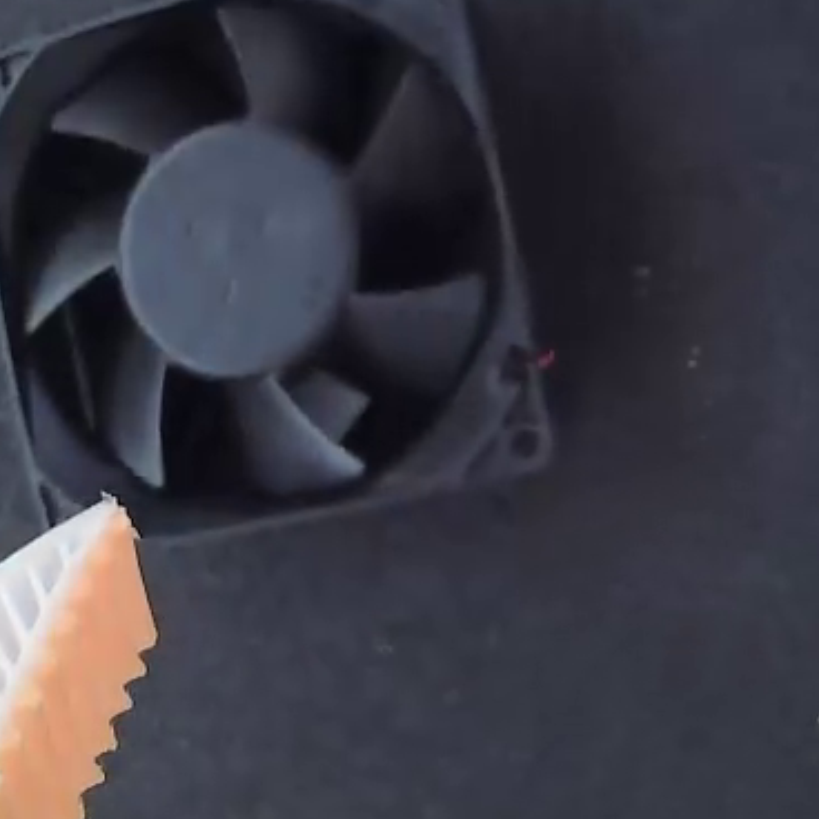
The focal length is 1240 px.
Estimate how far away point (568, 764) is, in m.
0.24
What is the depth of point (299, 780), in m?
0.24
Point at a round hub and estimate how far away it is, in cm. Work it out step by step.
Location: (239, 223)
Edge pixels: (238, 123), (238, 375)
Apparent size = 375 − 123 = 252 px
Actual size ≈ 4.3 cm
Depth = focal length × actual size / apparent size = 1240 × 4.3 / 252 = 21.2 cm
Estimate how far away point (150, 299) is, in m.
0.20
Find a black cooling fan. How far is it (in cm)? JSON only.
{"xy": [259, 281], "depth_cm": 20.3}
